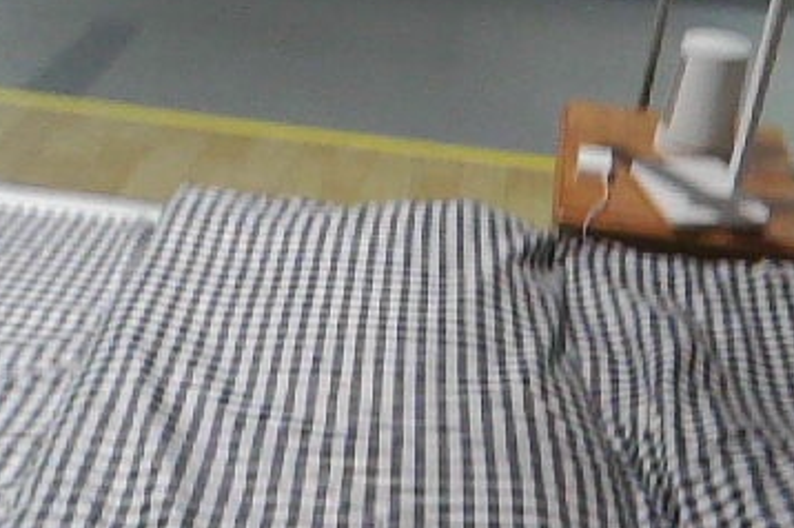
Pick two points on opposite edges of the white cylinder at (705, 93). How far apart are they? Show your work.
Real size ≈ 19.9 cm
Edge pixels: (694, 151), (719, 29)
Size in the image = √((719 - 694)² + (151 - 29)²) = 125 px
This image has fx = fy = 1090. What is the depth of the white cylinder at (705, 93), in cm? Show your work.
Depth = focal length × real size / size in the image = 1090 × 19.9 / 125 = 173.5 cm
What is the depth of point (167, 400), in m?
1.03
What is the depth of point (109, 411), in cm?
100.6
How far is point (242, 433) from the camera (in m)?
1.00
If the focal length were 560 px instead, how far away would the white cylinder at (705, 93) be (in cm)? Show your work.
Depth = focal length × real size / size in the image = 560 × 19.9 / 125 = 89.2 cm
